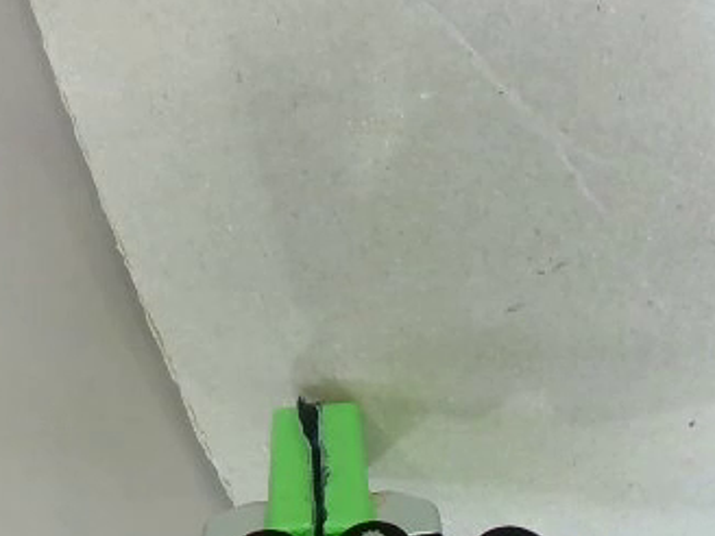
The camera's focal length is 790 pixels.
How far does the camera sit from point (x=125, y=319)?
[a] 0.22 metres
[b] 0.32 metres
[c] 0.48 metres
[a]
How far does the camera sit from point (x=81, y=408)?
[a] 0.34 metres
[b] 0.23 metres
[b]
How far does the camera sit from point (x=144, y=469)?
[a] 0.24 metres
[b] 0.72 metres
[c] 1.25 metres
[d] 0.42 metres
[a]
How far does the camera sit from point (x=142, y=399)?
[a] 0.23 metres
[b] 0.48 metres
[c] 0.16 metres
[d] 0.33 metres
[a]
How far does the camera sit from point (x=182, y=491)?
[a] 0.05 metres
[b] 0.24 metres
[c] 0.52 metres
[d] 0.12 metres
[b]
